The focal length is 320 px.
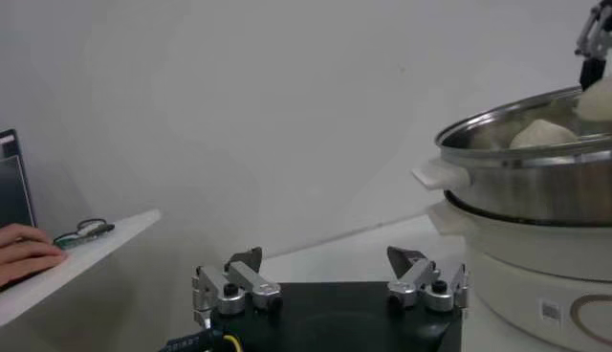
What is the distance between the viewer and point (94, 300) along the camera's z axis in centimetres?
83.1

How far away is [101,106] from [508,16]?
899mm

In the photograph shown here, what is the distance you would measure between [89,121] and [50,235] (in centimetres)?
32.7

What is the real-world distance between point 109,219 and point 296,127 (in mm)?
526

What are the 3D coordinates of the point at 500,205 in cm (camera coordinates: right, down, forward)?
(19.0, 2.6, 30.9)

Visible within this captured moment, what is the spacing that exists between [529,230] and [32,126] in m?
0.994

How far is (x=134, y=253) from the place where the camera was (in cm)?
79.4

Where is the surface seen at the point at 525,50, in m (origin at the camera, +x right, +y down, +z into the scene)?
(0.442, -0.262, 0.634)

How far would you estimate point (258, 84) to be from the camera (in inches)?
26.97

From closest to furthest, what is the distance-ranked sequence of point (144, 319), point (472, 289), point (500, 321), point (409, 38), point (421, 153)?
point (500, 321)
point (472, 289)
point (409, 38)
point (421, 153)
point (144, 319)

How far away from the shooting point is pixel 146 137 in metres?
0.729

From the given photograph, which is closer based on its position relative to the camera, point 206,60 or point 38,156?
point 206,60

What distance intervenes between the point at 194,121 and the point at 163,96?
0.089 meters

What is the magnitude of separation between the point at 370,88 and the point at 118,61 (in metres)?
0.564

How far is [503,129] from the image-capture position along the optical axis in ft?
1.533

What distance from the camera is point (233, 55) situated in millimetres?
676

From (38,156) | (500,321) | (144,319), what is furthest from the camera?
(144,319)

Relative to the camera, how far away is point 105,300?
82.8 centimetres

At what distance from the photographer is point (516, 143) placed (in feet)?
1.384

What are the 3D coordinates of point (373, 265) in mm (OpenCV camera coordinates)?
(119, 160, 582)

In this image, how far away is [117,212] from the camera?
0.775 metres

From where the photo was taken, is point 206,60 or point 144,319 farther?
point 144,319
